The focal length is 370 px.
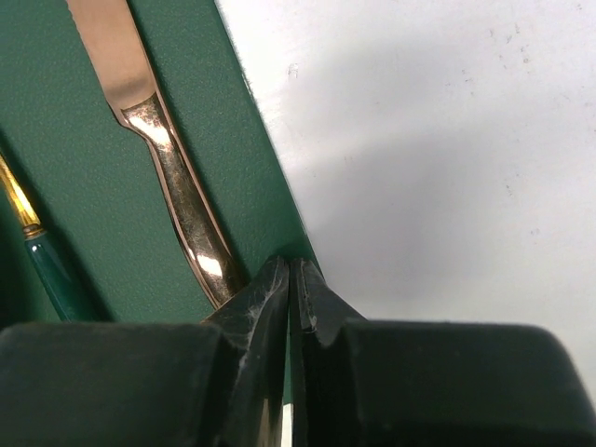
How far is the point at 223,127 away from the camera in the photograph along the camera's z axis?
0.138 m

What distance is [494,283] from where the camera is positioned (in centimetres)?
15.7

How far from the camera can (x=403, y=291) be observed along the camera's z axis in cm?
15.8

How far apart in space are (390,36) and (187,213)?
99mm

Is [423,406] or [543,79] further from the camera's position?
[543,79]

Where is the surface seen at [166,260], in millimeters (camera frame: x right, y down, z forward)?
(-54, 16, 153)

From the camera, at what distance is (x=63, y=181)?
14.3 centimetres

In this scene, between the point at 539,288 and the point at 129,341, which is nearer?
the point at 129,341

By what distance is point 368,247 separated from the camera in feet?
0.499

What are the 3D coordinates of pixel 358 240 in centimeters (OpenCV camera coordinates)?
(2.6, 0.8, 15.1)

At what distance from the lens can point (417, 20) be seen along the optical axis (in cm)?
12.8

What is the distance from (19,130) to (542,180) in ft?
0.671

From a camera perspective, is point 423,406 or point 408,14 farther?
point 408,14

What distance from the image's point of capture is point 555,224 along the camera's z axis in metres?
0.149

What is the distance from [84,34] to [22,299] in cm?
11.2

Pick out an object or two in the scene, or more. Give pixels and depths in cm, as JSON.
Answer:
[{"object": "knife", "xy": [177, 196], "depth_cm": 14.1}]

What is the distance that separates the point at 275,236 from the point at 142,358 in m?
0.119

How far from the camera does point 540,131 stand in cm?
13.9
